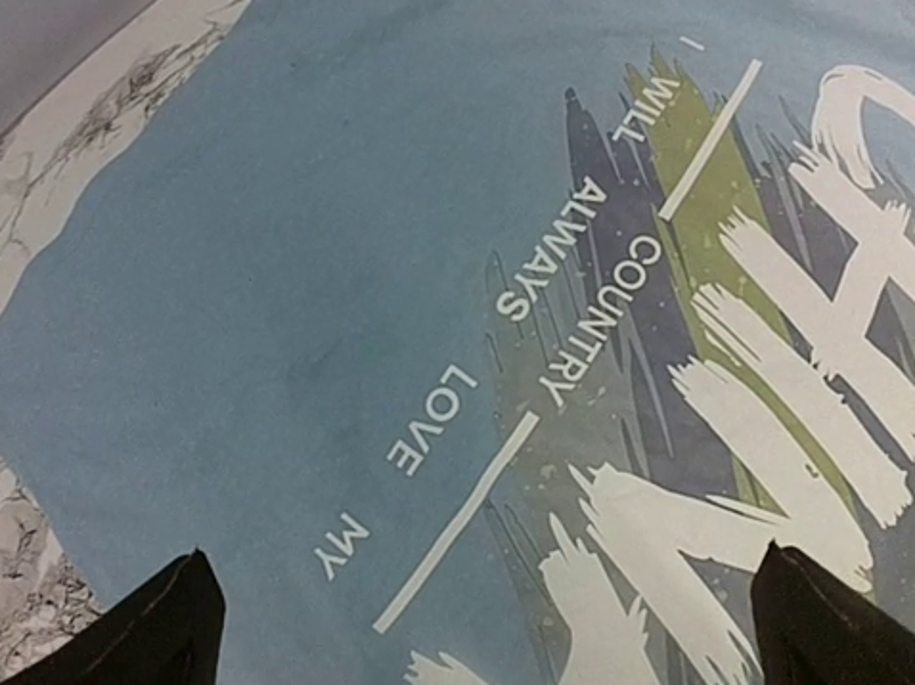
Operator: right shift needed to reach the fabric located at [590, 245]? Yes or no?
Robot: Yes
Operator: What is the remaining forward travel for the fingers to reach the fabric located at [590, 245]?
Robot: 16.6 centimetres
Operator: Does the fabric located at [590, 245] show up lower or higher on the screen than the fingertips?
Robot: Higher
